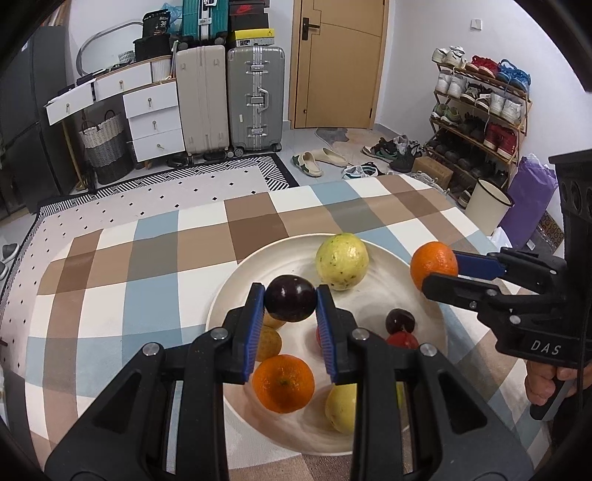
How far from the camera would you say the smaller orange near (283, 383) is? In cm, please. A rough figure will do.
14 centimeters, roughly.
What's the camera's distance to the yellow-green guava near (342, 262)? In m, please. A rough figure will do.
It's 0.21 meters away.
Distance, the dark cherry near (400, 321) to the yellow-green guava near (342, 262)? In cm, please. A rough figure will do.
About 8 centimeters.
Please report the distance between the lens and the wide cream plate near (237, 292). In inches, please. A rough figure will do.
Estimated at 9 inches.
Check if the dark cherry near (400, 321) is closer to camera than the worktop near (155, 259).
Yes
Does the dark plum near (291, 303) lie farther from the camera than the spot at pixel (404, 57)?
No
